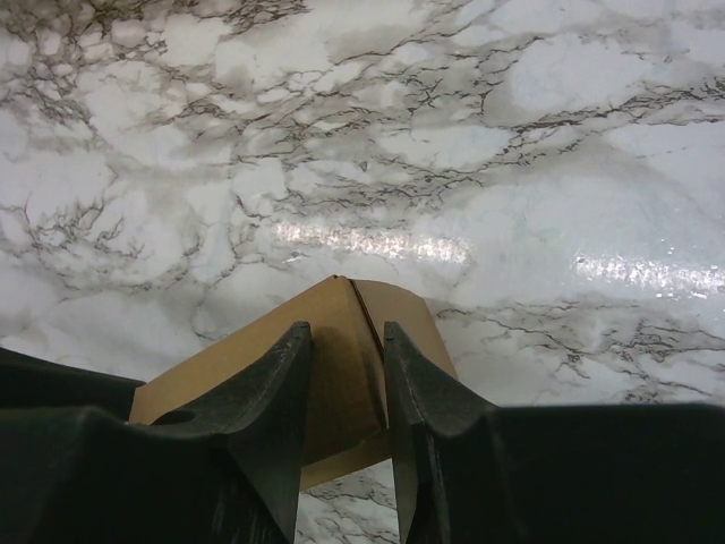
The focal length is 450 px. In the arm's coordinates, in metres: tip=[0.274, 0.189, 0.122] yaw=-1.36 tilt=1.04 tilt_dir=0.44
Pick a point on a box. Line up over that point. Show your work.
Box: pixel (346, 311)
Spot straight below the gripper: (347, 333)
Gap right in the picture ≈ 0.000 m
Gap up in the picture ≈ 0.007 m
Picture right, in the arm's axes = (cos(yaw), sin(yaw)) = (cos(-1.36), sin(-1.36)) = (0.209, -0.978)
Picture up, in the arm's axes = (-sin(yaw), cos(yaw)) = (0.978, 0.209)
Move = gap right × picture right + gap up × picture up = 0.000 × (0.209, -0.978) + 0.007 × (0.978, 0.209) = (0.007, 0.001) m
New position = tip + move = (0.274, 0.189) + (0.007, 0.001) = (0.281, 0.190) m
Length of the move = √(0.007² + 0.001²) = 0.007 m
Lined up already (within 0.02 m)? 0.007 < 0.02, so yes
